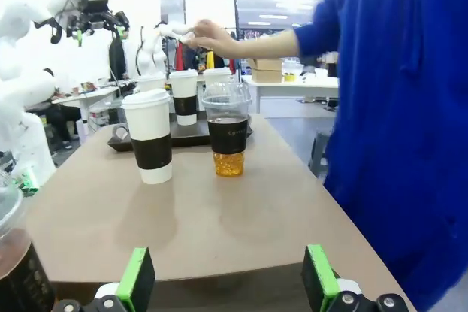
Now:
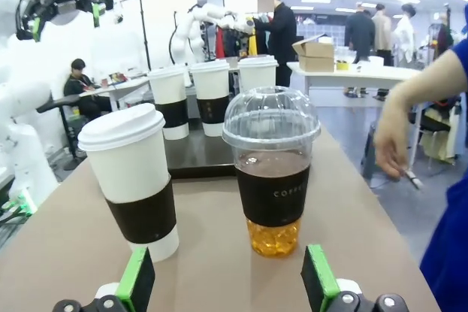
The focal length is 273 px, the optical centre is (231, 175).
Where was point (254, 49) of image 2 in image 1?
[211, 64]
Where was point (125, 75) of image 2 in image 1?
[95, 85]
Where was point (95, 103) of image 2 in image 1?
[61, 112]
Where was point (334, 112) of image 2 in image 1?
[285, 122]
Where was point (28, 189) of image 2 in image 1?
[33, 168]
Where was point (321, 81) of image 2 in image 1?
[271, 91]
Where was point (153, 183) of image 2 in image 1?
[162, 131]
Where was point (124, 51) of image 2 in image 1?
[94, 62]
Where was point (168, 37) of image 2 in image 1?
[135, 51]
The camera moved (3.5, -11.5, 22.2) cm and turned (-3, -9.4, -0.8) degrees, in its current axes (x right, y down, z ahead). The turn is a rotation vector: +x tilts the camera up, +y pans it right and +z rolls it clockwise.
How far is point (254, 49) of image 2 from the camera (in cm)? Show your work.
Same point in image 1: (211, 64)
Lens distortion: too large to triangulate
Estimated depth ~ 352.5 cm
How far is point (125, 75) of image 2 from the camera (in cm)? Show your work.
Same point in image 1: (95, 85)
Lens distortion: too large to triangulate
Estimated depth ~ 211.8 cm
